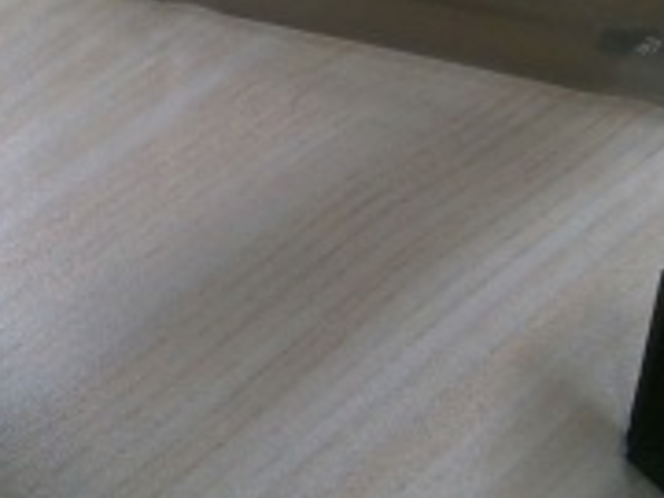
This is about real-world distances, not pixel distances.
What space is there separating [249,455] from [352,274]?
0.029 metres

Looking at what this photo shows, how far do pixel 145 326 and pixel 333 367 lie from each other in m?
0.025

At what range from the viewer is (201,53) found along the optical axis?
0.124m

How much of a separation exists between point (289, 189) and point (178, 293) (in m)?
0.022

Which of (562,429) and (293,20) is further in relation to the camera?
(293,20)

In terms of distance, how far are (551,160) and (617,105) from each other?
0.016m

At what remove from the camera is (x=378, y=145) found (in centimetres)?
12.1

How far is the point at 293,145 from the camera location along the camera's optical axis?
119mm

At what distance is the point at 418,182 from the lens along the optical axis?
12.0 centimetres

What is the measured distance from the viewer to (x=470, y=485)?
10.2 centimetres

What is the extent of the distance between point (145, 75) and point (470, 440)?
2.75 inches

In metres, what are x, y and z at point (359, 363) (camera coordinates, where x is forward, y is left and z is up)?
(0.106, -0.003, -0.015)

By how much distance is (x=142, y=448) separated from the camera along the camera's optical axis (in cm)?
9.6

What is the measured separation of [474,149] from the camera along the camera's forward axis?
4.88 inches

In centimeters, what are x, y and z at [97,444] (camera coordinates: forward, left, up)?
(9.5, 2.9, -2.4)

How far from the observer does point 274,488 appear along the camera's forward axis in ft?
0.319

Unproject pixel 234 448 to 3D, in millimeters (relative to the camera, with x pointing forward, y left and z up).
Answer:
(98, 12, -25)

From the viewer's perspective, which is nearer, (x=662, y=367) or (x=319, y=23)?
(x=662, y=367)

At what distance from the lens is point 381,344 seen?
10.8 centimetres

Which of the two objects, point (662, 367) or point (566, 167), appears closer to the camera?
point (662, 367)

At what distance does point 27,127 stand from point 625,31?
3.75 inches
